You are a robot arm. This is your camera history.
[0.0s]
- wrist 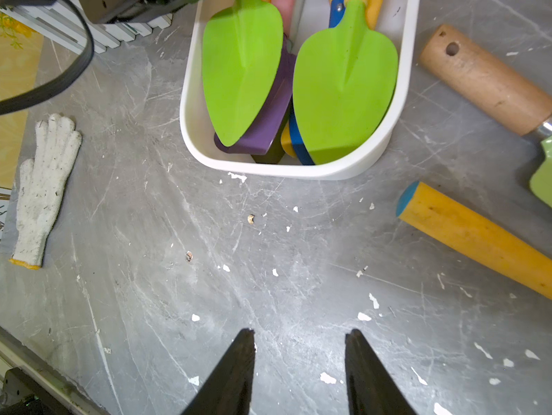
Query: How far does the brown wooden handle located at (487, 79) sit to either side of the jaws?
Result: Right: 0.114 m
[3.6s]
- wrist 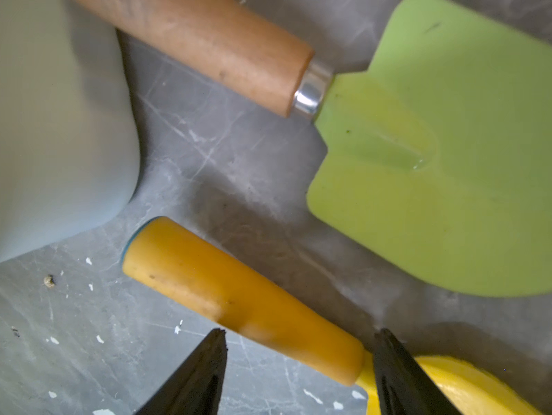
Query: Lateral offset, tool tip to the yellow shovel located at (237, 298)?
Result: Left: 0.021 m
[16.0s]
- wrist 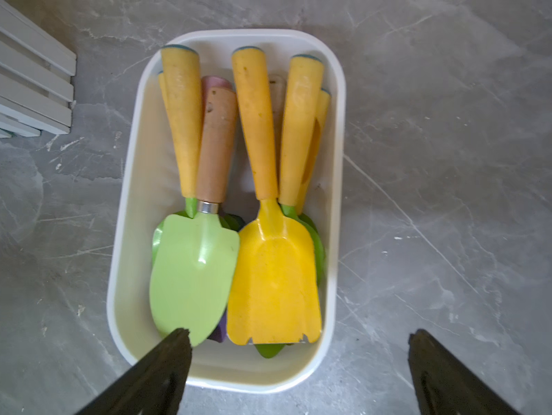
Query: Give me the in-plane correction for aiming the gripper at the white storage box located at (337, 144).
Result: Right: 0.032 m, up: 0.050 m
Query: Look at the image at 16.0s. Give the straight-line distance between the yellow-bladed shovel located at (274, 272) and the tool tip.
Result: 0.088 m
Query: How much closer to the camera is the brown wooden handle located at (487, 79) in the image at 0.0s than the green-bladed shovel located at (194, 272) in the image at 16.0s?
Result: 0.053 m
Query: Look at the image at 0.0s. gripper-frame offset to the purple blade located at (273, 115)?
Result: Left: 0.016 m, up: 0.068 m, forward: 0.124 m
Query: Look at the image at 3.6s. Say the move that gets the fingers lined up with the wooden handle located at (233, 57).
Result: Left: 0.019 m, up: 0.095 m
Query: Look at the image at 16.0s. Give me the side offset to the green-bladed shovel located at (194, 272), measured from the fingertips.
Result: Left: 0.082 m
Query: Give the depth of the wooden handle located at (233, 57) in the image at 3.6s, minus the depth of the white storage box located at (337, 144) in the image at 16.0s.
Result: -0.100 m
